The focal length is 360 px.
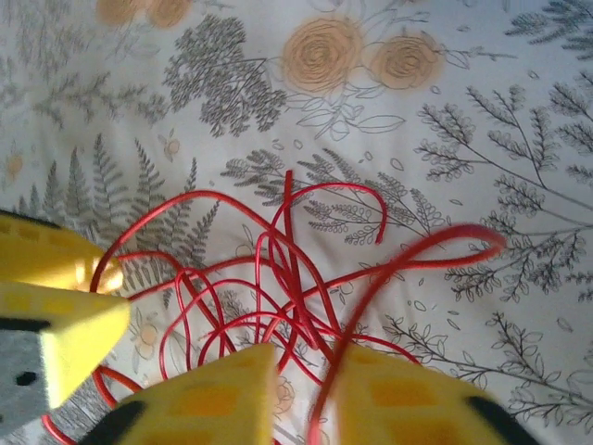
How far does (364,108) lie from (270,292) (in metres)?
0.10

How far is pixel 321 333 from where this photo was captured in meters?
0.16

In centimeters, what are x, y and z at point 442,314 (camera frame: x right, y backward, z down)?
(5.7, -14.3, 3.7)

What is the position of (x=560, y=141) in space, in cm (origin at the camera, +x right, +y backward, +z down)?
(10.2, -13.9, -3.1)

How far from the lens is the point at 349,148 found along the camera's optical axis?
16.6cm

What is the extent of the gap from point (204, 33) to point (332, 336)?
0.18m

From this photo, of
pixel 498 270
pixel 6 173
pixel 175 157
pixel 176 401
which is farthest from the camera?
pixel 6 173

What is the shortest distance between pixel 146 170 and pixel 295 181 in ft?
0.29

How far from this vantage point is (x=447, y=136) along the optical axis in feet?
0.50

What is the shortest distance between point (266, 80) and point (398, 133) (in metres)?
0.07

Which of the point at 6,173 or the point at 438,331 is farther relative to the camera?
the point at 6,173

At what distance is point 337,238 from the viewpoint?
161mm

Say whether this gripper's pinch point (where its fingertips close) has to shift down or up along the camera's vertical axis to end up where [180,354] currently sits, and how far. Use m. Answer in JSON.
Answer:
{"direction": "down", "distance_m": 0.029}

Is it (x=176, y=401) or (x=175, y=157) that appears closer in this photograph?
(x=176, y=401)

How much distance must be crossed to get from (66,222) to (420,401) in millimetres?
222

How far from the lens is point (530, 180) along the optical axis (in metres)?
0.14

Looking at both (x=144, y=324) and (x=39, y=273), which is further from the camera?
(x=144, y=324)

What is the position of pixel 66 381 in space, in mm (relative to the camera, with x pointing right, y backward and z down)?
(-79, -121, 54)

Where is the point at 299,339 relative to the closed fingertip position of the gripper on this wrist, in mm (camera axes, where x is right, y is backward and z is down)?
(-1, -66, 16)

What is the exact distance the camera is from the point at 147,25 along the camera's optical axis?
0.22 metres

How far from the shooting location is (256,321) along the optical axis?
0.17 metres

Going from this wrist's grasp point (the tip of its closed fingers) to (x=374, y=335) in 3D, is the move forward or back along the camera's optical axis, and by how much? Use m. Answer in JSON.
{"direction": "forward", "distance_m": 0.057}

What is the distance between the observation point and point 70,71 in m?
0.23

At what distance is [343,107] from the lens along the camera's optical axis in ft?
0.56

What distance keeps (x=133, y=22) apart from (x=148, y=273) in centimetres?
15.6

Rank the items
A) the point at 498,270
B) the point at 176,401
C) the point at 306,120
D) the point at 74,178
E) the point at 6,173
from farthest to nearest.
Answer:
1. the point at 6,173
2. the point at 74,178
3. the point at 306,120
4. the point at 498,270
5. the point at 176,401

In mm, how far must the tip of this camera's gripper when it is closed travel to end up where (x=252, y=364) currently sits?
20
